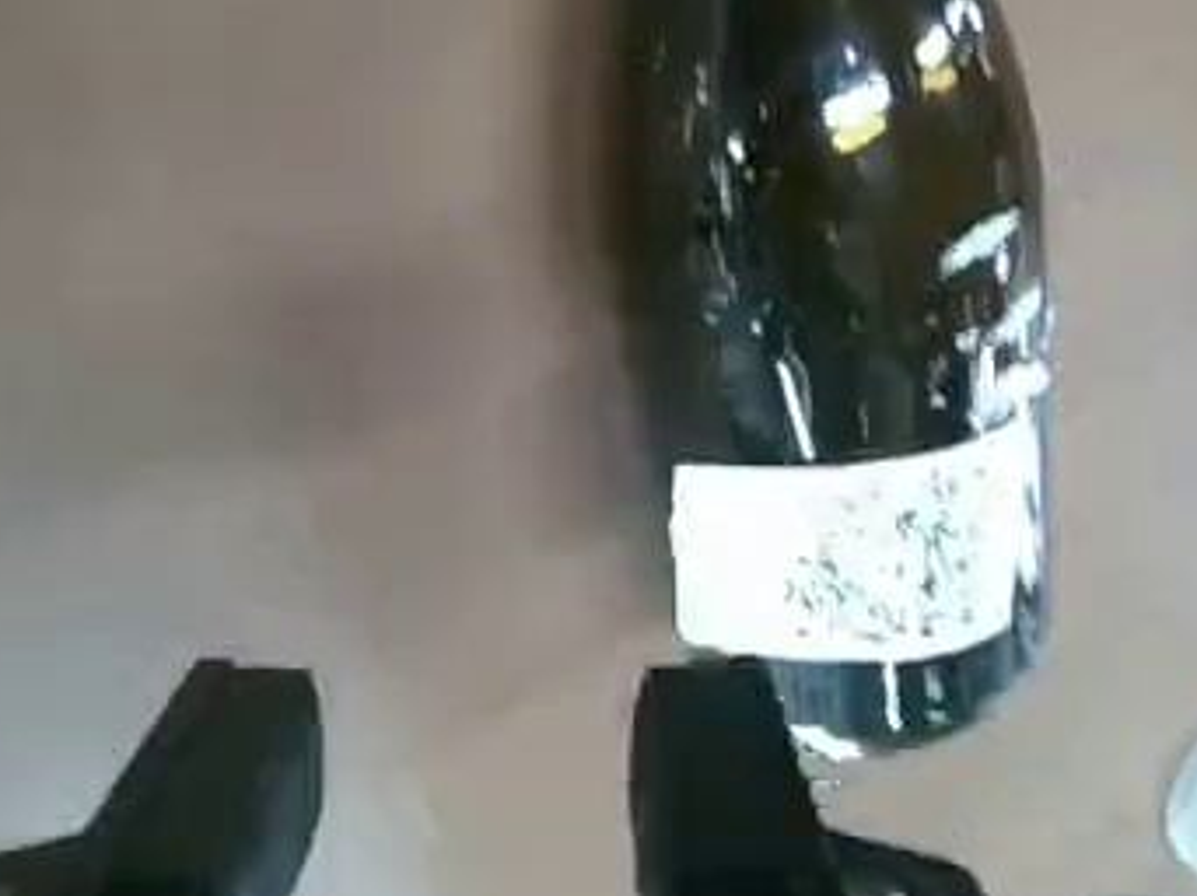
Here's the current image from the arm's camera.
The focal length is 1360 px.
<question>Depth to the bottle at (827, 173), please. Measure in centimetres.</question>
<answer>22.7 cm</answer>
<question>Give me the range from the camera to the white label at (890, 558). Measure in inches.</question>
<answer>10.0 in</answer>
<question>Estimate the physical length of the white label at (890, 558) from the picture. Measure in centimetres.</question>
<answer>7.4 cm</answer>
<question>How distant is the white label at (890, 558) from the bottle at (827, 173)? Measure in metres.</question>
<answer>0.077 m</answer>
